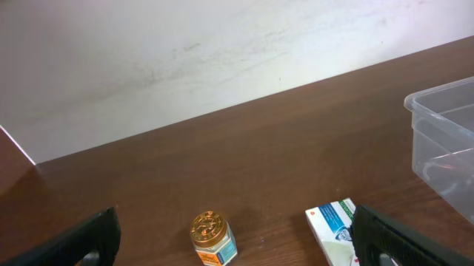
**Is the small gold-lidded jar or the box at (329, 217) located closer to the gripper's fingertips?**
the small gold-lidded jar

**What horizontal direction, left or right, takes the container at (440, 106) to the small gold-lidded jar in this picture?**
left

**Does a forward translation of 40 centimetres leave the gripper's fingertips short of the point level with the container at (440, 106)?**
no

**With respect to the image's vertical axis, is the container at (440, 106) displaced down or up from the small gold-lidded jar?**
up

